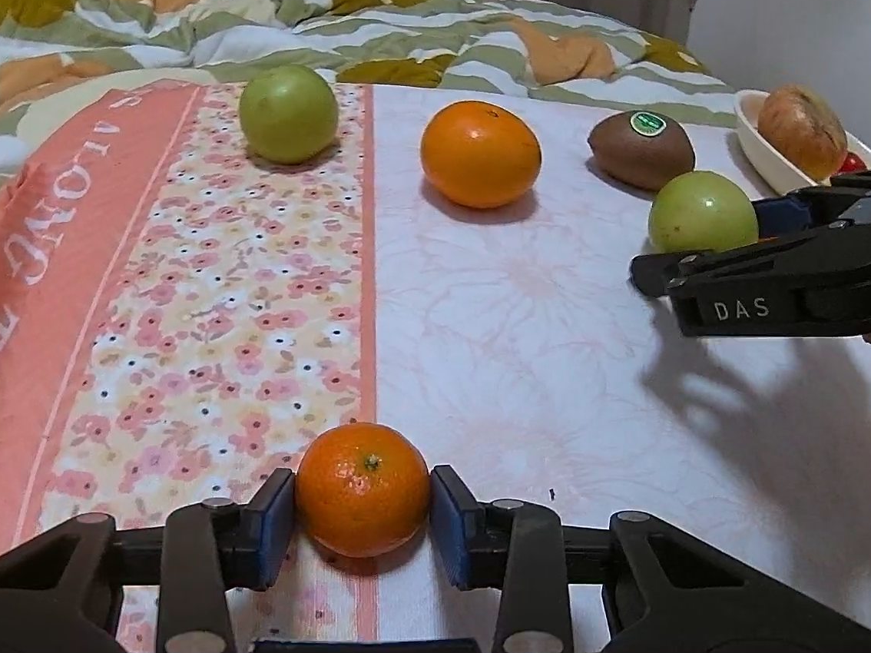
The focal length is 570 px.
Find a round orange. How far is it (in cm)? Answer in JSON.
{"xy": [362, 483], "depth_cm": 13.6}
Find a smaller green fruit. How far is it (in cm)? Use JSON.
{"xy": [700, 210], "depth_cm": 21.3}
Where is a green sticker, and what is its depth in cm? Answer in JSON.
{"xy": [644, 123], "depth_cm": 26.8}
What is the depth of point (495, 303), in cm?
22.7
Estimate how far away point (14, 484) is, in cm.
16.3
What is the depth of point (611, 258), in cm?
24.9
